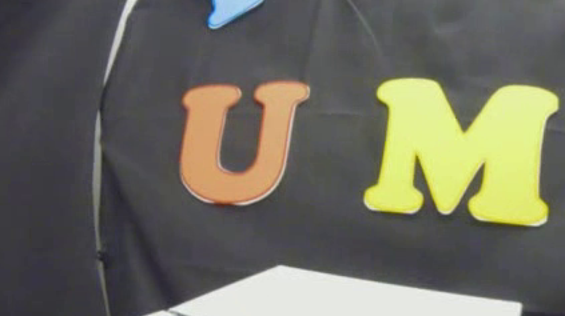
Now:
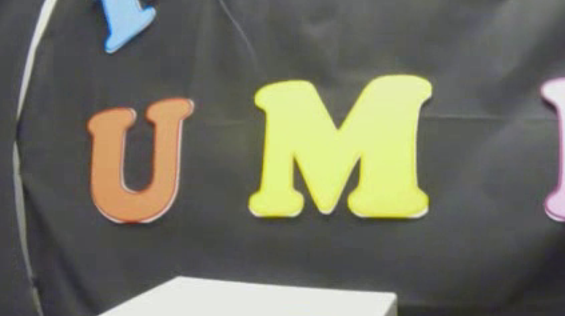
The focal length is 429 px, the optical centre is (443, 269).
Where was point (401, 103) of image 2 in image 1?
[528, 113]
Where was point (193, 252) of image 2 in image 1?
[294, 241]
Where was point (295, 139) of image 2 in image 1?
[418, 137]
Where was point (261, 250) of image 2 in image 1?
[371, 245]
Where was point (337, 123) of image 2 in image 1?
[463, 126]
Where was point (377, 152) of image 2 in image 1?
[501, 159]
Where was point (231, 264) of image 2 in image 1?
[338, 257]
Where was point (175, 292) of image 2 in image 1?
[283, 282]
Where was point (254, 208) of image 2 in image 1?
[369, 202]
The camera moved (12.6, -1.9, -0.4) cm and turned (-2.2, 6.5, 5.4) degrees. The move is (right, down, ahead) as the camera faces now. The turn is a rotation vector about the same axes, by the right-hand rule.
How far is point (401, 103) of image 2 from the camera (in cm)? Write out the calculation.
In image 1: (528, 113)
Lens distortion: too large to triangulate
Estimated depth ~ 77.8 cm
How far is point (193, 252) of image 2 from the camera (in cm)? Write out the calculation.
In image 1: (294, 241)
Lens distortion: too large to triangulate
Estimated depth ~ 82.8 cm
